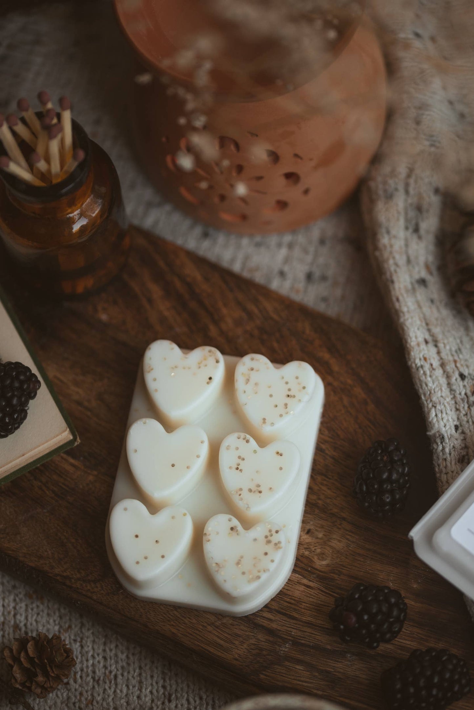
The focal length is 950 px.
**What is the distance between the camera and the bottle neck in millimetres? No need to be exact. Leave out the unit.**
345

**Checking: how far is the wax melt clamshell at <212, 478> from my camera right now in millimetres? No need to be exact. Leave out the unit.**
366

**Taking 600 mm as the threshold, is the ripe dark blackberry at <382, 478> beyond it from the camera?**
no

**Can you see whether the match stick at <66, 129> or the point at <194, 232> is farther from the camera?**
point at <194, 232>

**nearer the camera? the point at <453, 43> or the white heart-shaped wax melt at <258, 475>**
white heart-shaped wax melt at <258, 475>

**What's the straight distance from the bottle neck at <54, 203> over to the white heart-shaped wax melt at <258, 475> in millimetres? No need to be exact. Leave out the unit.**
125

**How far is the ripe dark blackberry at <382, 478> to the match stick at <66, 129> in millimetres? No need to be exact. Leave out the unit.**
170

